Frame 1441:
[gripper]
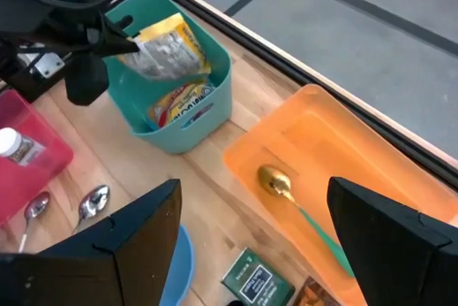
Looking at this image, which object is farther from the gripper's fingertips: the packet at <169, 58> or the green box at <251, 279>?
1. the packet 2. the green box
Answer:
1. the packet
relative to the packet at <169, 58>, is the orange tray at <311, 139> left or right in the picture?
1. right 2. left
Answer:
1. right
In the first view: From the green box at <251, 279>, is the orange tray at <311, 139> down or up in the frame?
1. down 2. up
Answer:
2. up
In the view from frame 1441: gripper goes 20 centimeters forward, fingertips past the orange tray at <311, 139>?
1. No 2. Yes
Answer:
1. No
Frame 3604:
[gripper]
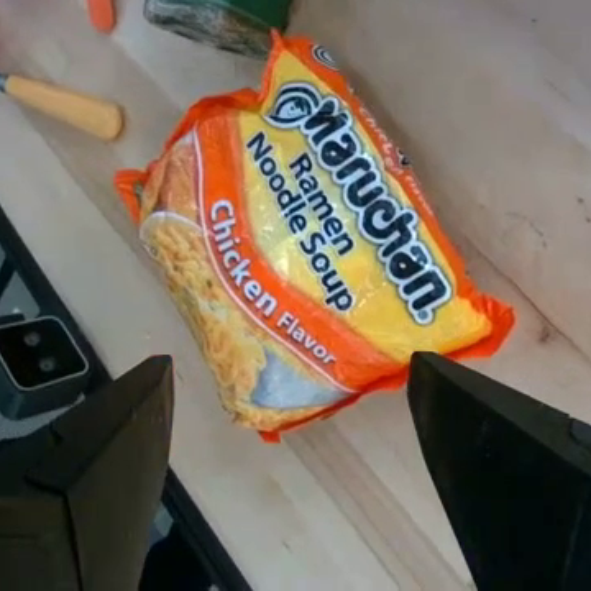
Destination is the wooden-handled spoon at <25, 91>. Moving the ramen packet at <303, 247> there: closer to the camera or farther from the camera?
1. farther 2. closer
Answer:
1. farther
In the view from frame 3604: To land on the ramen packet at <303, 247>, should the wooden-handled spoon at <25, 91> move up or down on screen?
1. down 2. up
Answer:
1. down
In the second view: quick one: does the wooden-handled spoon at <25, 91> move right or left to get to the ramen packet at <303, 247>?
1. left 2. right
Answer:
2. right
